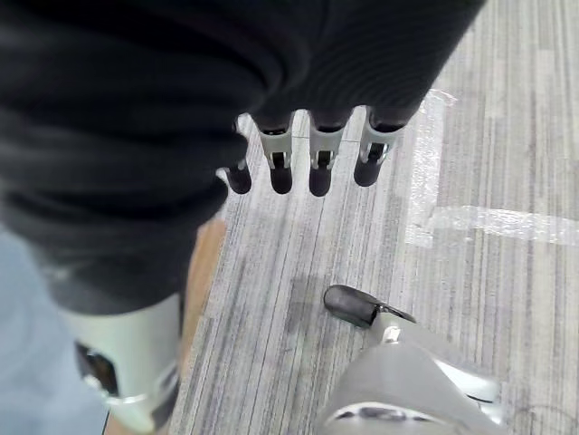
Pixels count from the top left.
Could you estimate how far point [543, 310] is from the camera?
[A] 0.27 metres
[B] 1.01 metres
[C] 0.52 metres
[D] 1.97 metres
[C] 0.52 metres
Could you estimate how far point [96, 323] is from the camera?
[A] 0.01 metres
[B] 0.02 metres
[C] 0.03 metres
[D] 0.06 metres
[D] 0.06 metres
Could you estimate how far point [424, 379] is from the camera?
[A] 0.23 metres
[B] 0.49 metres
[A] 0.23 metres
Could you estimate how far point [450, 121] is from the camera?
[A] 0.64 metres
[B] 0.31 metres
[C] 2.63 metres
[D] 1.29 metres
[A] 0.64 metres
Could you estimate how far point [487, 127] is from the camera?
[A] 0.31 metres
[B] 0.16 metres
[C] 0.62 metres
[C] 0.62 metres
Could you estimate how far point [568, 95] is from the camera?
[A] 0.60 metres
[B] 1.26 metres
[A] 0.60 metres
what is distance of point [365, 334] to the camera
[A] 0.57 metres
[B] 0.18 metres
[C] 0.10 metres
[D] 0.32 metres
[A] 0.57 metres
